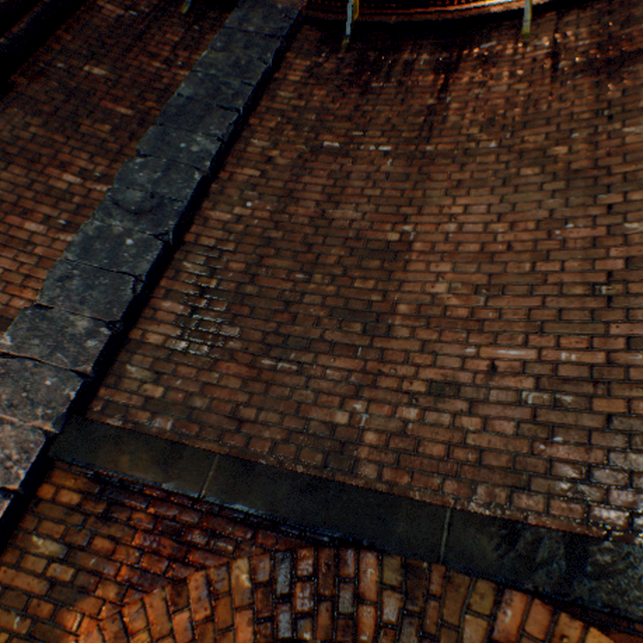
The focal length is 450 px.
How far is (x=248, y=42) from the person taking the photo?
4.73m

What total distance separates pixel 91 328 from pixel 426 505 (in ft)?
8.17

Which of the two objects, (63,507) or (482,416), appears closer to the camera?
(482,416)

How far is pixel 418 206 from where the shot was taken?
138 inches

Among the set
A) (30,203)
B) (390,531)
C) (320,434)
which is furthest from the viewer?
(30,203)

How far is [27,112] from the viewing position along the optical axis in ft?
14.3

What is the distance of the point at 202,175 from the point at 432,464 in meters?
2.95

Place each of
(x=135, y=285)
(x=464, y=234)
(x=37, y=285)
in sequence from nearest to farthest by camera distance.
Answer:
(x=464, y=234) → (x=135, y=285) → (x=37, y=285)

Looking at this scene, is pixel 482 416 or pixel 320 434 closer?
pixel 482 416

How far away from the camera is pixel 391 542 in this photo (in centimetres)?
221

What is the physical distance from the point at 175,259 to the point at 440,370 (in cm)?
229

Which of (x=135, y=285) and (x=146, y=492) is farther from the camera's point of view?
(x=135, y=285)

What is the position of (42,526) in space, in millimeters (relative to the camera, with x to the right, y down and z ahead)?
(-1642, 1218, 2850)

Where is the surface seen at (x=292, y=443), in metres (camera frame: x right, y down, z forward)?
(-0.17, 0.75, 2.79)

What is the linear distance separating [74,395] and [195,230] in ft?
5.15

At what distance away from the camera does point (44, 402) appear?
3.01m

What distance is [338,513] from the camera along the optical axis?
2.39 m

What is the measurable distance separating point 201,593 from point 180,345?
1.61 meters

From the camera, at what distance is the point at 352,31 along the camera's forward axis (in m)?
4.89

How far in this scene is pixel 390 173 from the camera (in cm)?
379

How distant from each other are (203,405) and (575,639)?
2360mm

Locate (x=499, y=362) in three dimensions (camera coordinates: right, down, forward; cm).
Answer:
(107, 24, 258)

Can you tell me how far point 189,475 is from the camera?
108 inches
